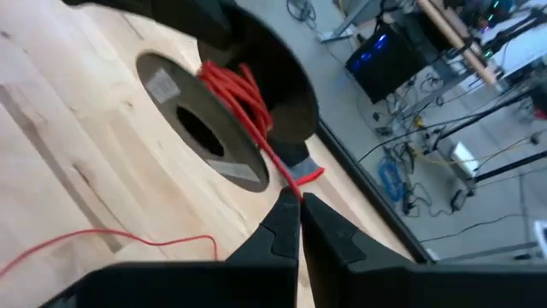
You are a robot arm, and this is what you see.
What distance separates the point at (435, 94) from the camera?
Its depth is about 2.323 meters.
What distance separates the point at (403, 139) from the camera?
Its depth is about 2.380 meters.
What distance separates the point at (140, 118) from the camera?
Its depth is about 0.326 meters.
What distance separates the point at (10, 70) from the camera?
Its depth is about 0.272 meters.
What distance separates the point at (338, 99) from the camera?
Its depth is about 2.115 meters.
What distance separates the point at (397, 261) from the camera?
Its depth is about 0.058 meters.
